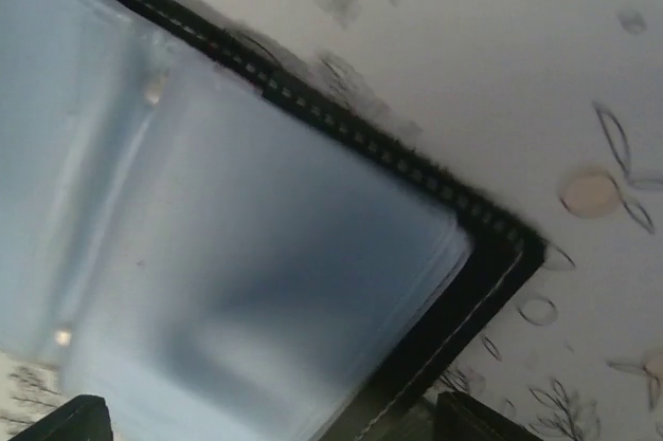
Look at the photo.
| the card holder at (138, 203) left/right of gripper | left |
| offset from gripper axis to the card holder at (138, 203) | left by 3 centimeters and up by 4 centimeters |
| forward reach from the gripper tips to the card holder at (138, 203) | 3 centimeters |
